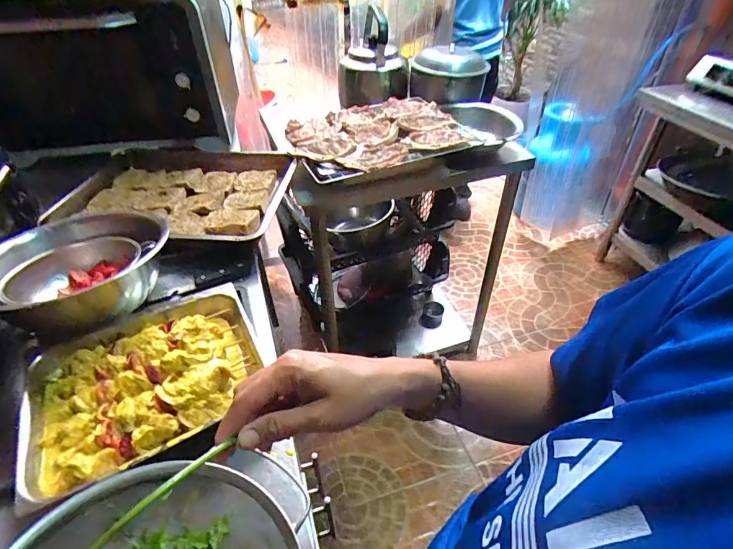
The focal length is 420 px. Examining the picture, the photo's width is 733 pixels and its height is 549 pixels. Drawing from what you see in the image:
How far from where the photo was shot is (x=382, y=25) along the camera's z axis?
103.2 centimetres

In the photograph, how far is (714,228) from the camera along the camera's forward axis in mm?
1553

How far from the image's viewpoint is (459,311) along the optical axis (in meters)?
1.737

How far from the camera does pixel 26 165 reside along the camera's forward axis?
37.04 inches

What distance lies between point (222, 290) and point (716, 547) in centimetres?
60.1

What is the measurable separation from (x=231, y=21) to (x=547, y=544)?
1.244m

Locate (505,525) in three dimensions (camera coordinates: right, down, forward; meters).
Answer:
(0.081, 0.145, 0.245)

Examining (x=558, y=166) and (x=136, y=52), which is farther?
(x=558, y=166)

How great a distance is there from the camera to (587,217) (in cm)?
209.2

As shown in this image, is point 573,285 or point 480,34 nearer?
point 480,34

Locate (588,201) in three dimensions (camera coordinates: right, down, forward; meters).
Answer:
(1.077, -0.354, 2.056)

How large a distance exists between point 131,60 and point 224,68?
1.082 feet

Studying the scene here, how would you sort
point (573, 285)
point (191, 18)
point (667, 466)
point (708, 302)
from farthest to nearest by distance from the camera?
point (573, 285), point (191, 18), point (708, 302), point (667, 466)

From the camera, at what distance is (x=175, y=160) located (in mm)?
942

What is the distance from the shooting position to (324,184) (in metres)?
0.844

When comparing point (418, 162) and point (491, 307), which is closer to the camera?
point (418, 162)

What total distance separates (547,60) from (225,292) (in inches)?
100.34

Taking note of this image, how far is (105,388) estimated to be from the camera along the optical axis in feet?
1.708

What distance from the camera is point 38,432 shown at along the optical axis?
49.5cm

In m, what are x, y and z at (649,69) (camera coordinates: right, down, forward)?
(1.128, -0.817, 1.686)

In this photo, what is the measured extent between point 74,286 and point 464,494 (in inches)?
44.69

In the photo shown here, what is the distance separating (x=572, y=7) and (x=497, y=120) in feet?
4.667

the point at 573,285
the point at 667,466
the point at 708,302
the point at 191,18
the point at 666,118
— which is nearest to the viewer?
the point at 667,466
